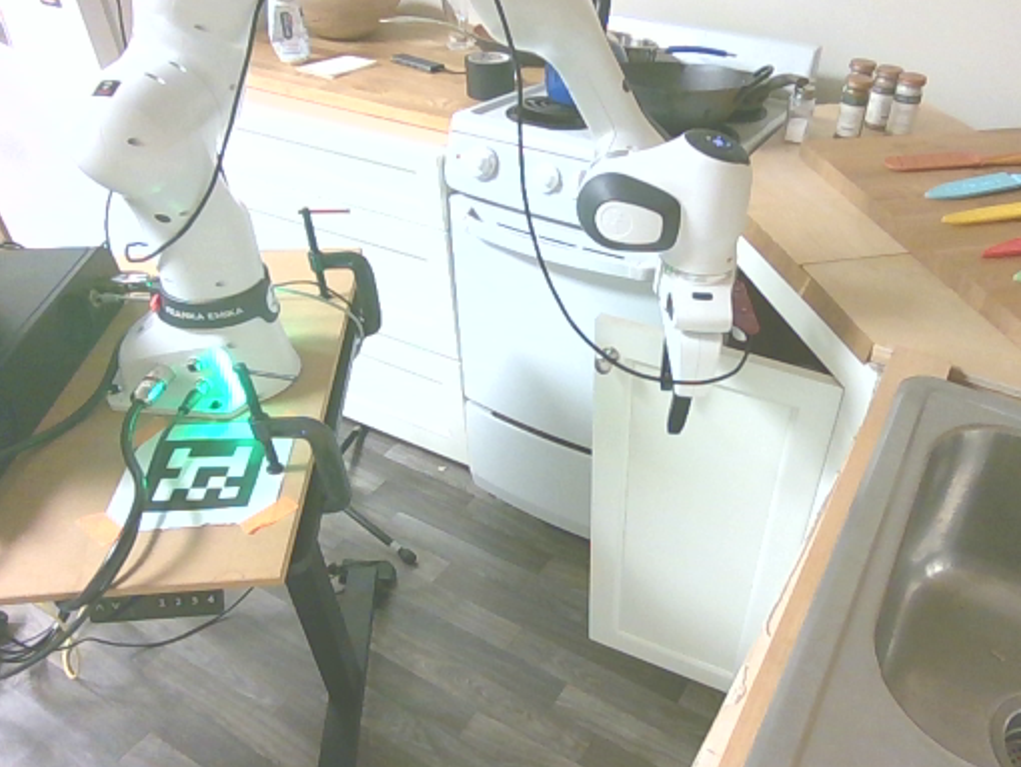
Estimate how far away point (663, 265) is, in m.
0.849
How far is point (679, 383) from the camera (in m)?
0.848
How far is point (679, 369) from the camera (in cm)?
83.9
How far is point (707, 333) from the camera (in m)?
0.832
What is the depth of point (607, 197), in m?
0.781
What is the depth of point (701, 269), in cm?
82.8
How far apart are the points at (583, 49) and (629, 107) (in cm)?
8.4
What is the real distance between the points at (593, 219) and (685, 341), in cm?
15.8
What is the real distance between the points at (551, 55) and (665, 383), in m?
0.420
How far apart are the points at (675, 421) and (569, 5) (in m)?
0.464
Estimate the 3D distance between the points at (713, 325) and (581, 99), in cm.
28.3
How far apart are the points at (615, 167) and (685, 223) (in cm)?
9.0
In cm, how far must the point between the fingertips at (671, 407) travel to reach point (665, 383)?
4.1
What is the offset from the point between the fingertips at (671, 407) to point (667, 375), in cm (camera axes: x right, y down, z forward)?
-0.4, -4.1, 1.8
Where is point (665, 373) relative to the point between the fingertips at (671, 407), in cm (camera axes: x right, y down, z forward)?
-0.7, -4.4, 1.6
